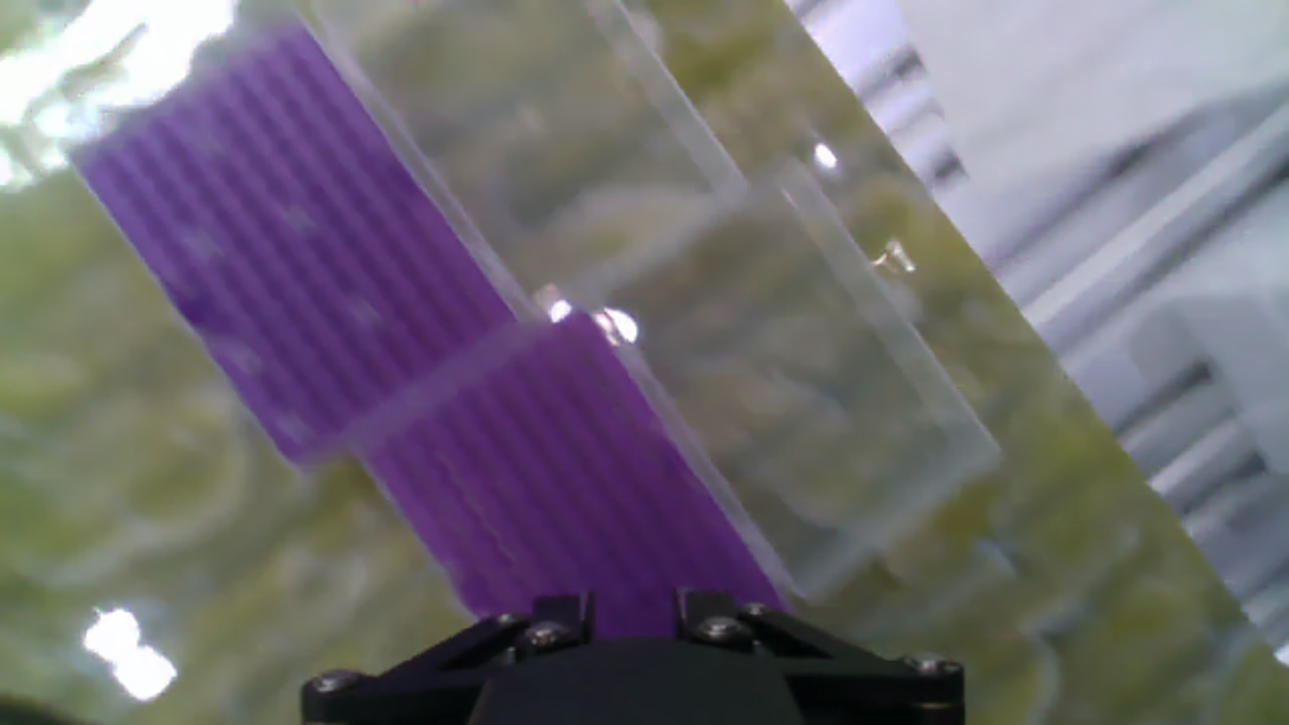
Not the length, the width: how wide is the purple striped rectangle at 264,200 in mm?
Approximately 76 mm
